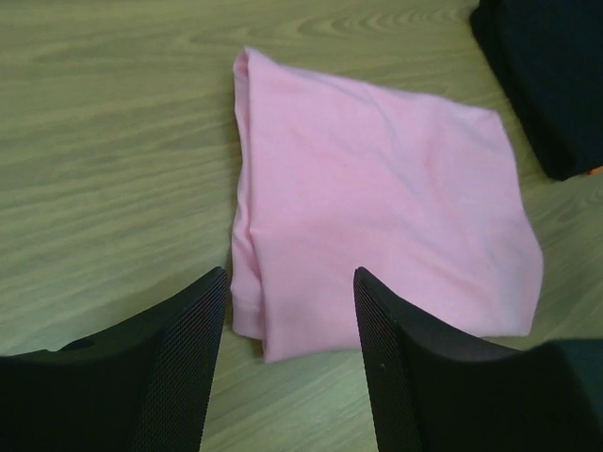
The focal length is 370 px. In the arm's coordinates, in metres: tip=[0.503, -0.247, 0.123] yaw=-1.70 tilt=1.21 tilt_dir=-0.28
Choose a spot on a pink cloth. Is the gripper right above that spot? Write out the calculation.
Pink cloth: pixel (392, 183)
Spot straight below the gripper: (243, 295)
Error right in the image ~ 0.106 m
Error up in the image ~ 0.085 m
Image right, in the arm's axes = (cos(yaw), sin(yaw)) = (cos(-1.70), sin(-1.70)) = (-0.129, -0.992)
Image up, in the arm's axes = (-sin(yaw), cos(yaw)) = (0.992, -0.129)
Move = error right * image right + error up * image up = 0.106 * (-0.129, -0.992) + 0.085 * (0.992, -0.129) = (0.071, -0.116) m
Target = tip + move = (0.503, -0.247) + (0.071, -0.116) = (0.574, -0.363) m
Distance to move = sqrt(0.071**2 + (-0.116)**2) = 0.136 m
Lined up (within 0.02 m)? 0.136 >= 0.02, so no
